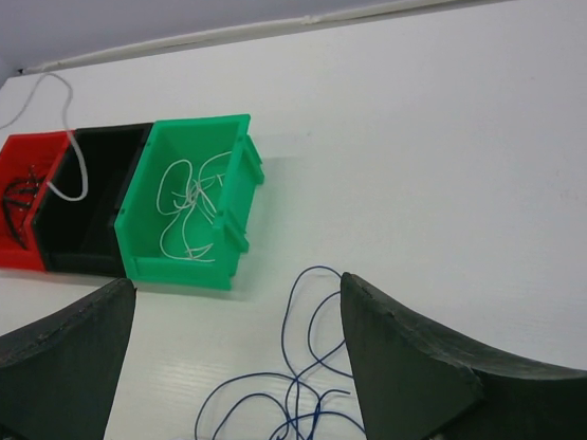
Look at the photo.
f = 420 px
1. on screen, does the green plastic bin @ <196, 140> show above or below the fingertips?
Above.
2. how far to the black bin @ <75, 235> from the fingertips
43.1 centimeters.
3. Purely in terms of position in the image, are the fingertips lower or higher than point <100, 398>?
Higher.
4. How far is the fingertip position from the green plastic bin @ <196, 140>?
35.4 centimeters.
